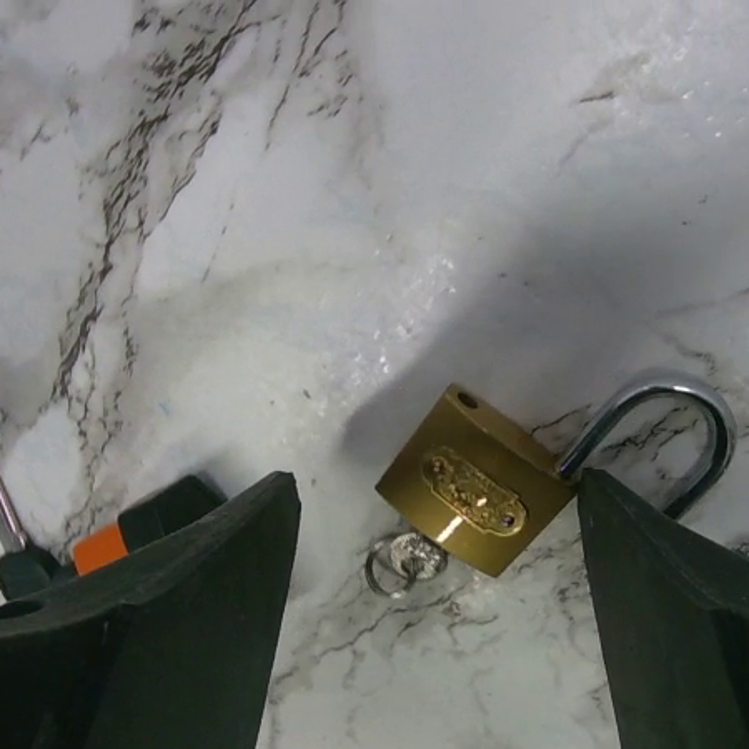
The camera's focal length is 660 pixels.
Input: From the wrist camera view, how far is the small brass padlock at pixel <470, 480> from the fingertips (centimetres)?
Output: Close to 1.0 cm.
